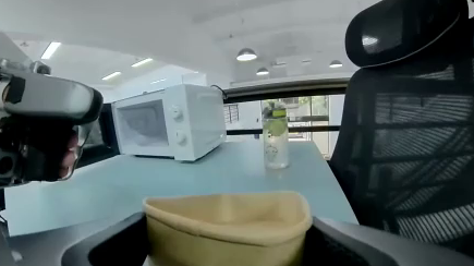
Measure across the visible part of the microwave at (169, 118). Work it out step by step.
Real size ≈ 24.0 cm
Edges: (169, 87), (169, 156)
Size in the image = 156 - 87 = 69 px
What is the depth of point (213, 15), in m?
4.118
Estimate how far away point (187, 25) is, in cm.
421.4
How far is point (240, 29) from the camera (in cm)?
491.0
